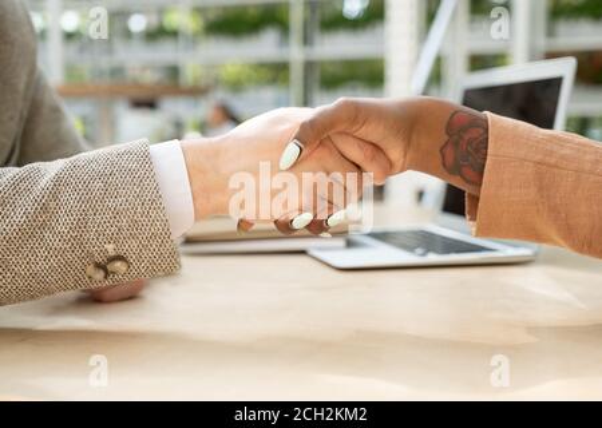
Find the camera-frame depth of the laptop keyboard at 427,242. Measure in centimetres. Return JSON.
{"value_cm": 131}

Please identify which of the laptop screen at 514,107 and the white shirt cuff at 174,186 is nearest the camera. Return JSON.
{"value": "white shirt cuff"}

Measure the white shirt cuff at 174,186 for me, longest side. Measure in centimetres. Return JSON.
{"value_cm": 8}

